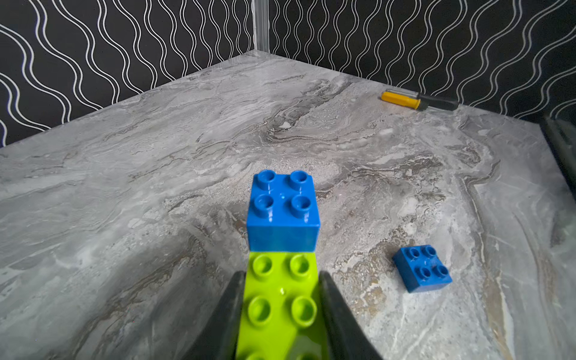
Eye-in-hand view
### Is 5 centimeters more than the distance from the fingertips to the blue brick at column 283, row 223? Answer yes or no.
Yes

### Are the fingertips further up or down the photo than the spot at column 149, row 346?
Up

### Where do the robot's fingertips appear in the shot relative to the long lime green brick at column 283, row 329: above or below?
Above

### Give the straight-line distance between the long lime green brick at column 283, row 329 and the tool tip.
1.0 inches

